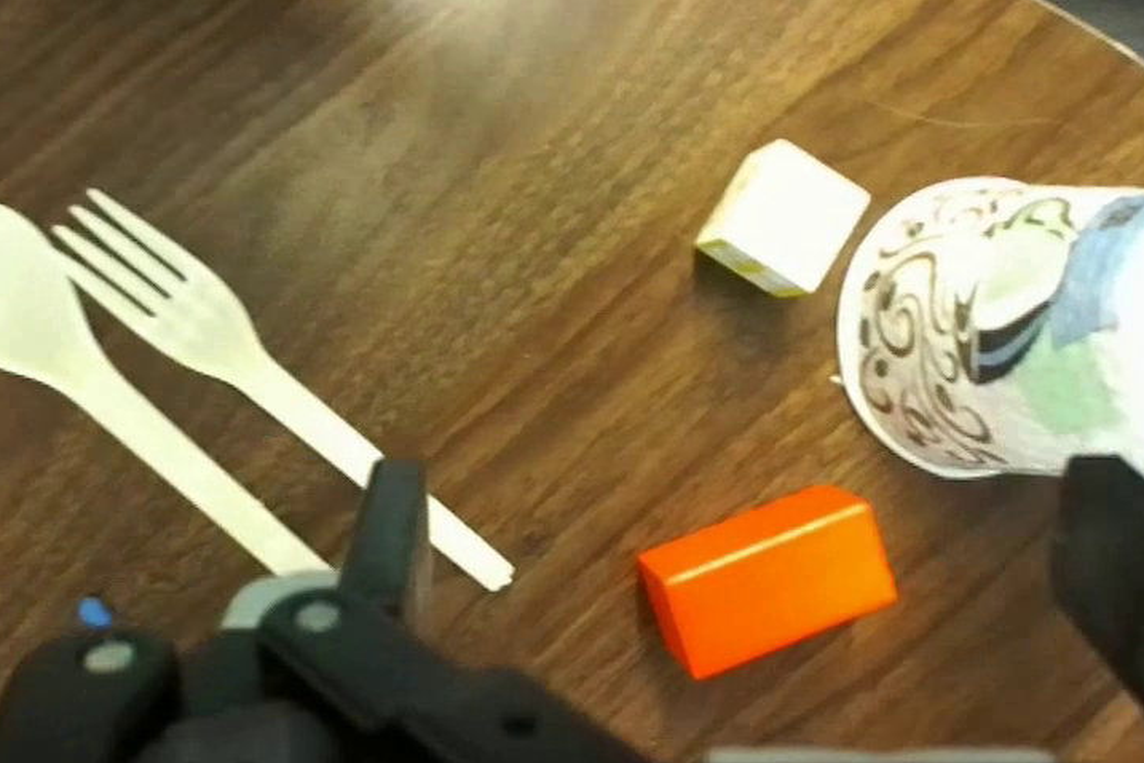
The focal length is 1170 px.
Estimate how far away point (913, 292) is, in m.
0.305
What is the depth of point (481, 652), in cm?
32.8
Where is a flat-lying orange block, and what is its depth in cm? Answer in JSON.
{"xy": [766, 581], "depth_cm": 30.8}
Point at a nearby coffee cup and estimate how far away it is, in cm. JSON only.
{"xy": [991, 328], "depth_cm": 27.5}
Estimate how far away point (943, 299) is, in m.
0.293
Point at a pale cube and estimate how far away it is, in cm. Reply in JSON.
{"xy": [785, 217], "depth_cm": 30.0}
